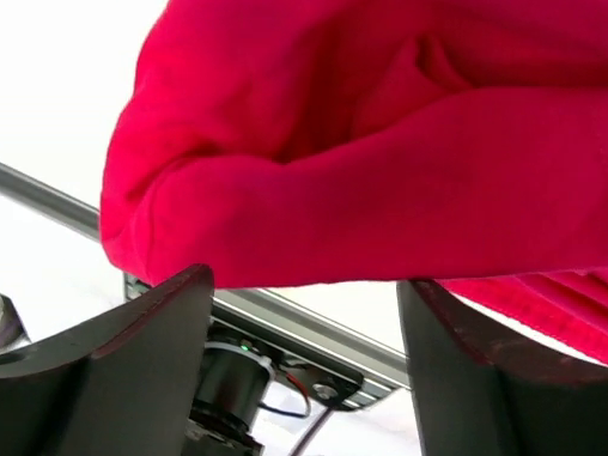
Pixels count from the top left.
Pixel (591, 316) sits 0.16 m from the camera.
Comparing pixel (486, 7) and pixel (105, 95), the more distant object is pixel (105, 95).
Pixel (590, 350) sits 0.21 m from the camera.
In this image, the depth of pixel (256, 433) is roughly 0.59 m.
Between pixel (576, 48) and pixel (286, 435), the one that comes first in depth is pixel (576, 48).
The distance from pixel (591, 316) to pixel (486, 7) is 0.11 m.
